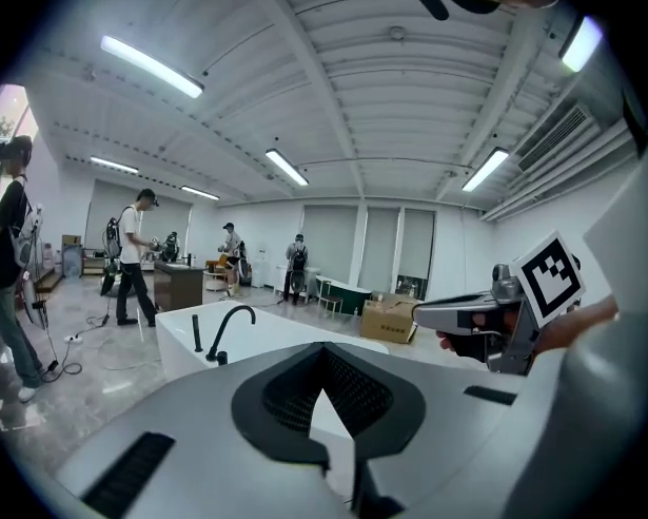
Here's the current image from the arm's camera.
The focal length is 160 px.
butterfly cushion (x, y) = no butterfly cushion in this image
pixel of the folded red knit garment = folded red knit garment not visible
